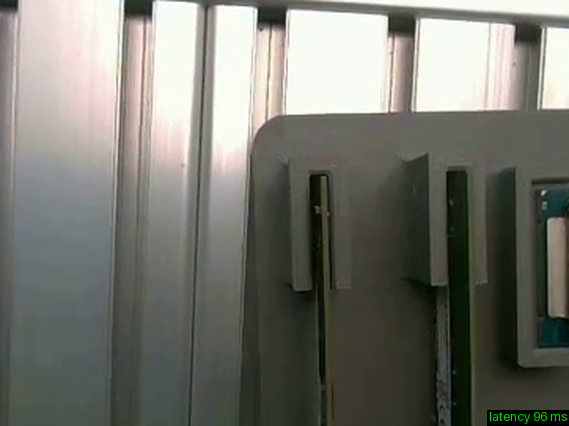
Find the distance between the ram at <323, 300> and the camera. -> 160 mm.
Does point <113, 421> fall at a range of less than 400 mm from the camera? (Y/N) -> Y.
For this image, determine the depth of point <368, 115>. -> 187 mm.
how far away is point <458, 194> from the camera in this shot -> 162 mm.
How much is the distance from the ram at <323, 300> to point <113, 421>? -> 79 mm.
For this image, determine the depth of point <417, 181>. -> 174 mm.
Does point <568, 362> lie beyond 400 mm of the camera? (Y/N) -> N.
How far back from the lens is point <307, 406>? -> 182 mm.
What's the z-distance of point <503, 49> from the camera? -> 196 mm.
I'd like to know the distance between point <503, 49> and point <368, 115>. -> 49 mm.
